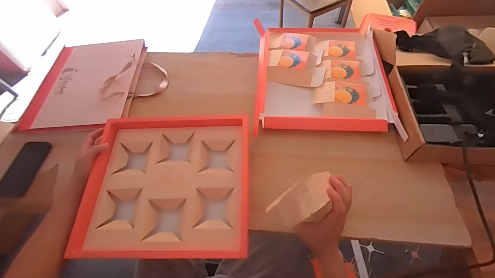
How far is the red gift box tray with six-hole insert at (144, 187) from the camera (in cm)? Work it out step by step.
Edge pixels: (77, 210), (248, 209)
Actual span ~ 39.2 cm
Span in pixels = sqrt((248 - 77)**2 + (210 - 209)**2) = 171 px
Focal length ~ 230 px
Depth = focal length * actual span / span in pixels = 230 * 39.2 / 171 = 52.7 cm
